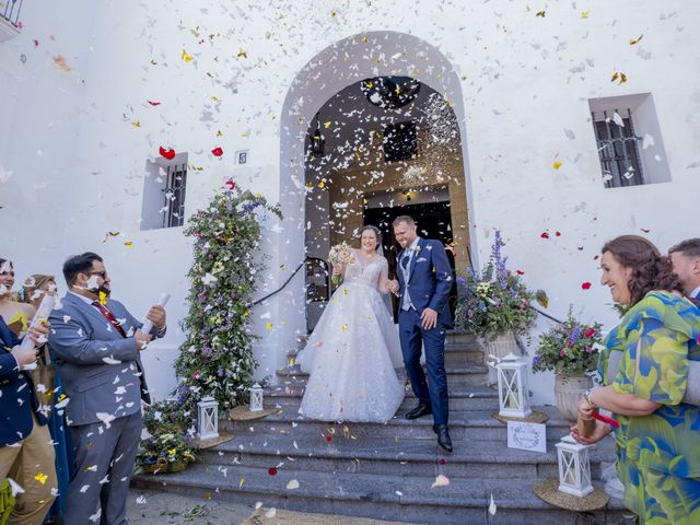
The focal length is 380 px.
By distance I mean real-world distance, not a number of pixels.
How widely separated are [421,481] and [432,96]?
6.33 m

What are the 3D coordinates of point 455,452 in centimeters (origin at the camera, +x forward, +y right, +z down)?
(279, 77, 138)

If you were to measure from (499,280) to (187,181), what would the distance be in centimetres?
411

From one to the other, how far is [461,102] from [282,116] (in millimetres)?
2260

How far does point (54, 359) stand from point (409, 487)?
2451mm

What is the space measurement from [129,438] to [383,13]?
5293mm

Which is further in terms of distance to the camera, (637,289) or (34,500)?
(34,500)

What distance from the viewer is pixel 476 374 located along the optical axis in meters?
3.71

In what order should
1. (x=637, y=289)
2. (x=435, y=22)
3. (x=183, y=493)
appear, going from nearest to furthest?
1. (x=637, y=289)
2. (x=183, y=493)
3. (x=435, y=22)

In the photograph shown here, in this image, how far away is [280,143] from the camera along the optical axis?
495cm

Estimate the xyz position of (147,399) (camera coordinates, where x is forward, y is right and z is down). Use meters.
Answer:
(2.60, -1.37, 0.93)

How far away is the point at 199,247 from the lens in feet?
14.2

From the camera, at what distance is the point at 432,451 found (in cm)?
283

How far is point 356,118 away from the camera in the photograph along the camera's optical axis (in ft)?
25.2

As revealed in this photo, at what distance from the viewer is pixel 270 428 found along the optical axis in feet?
11.4

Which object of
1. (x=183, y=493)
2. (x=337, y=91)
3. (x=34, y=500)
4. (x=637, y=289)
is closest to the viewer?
(x=637, y=289)

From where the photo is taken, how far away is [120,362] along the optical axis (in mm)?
2289

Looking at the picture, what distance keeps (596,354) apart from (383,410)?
5.77 ft

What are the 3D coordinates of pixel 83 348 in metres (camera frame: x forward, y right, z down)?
(2.14, -1.48, 0.48)

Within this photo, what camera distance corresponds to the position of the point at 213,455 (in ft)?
10.6

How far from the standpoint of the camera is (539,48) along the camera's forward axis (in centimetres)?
441

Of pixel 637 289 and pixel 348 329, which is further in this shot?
pixel 348 329

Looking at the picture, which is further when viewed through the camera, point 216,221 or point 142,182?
point 142,182
